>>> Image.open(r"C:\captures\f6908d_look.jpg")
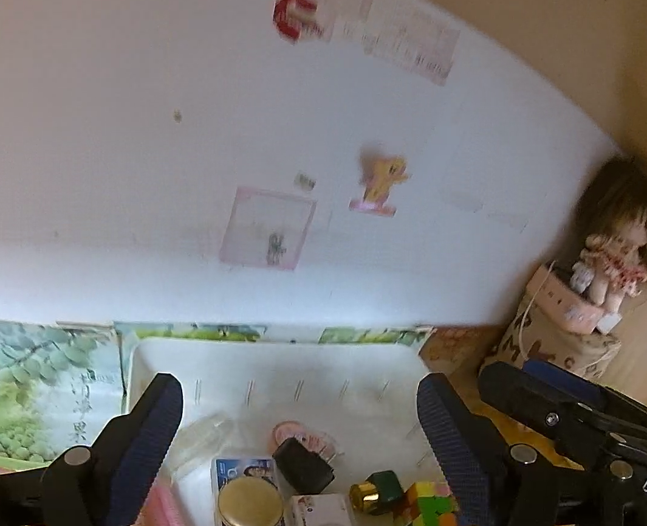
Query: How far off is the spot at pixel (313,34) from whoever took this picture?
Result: About 0.248m.
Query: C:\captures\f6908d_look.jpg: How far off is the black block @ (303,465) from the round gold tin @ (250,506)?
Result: I get 0.072m.
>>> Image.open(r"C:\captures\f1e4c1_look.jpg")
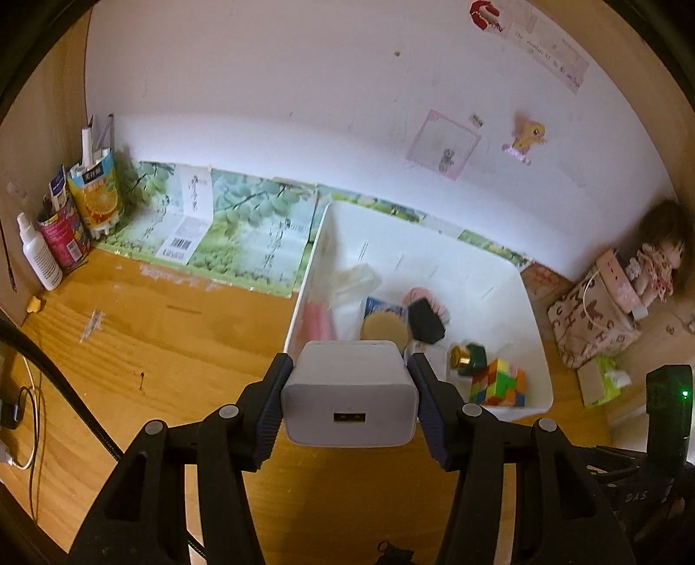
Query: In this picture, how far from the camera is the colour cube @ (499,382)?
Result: About 0.270m from the camera.
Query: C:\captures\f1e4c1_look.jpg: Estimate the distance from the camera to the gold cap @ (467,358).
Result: I'd say 0.307m.
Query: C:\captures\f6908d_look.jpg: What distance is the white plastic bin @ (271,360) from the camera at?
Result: Roughly 0.377m.
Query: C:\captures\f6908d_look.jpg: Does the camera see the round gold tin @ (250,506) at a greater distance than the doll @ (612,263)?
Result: no
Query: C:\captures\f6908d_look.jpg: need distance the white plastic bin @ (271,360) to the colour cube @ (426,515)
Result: It comes to 0.221m.
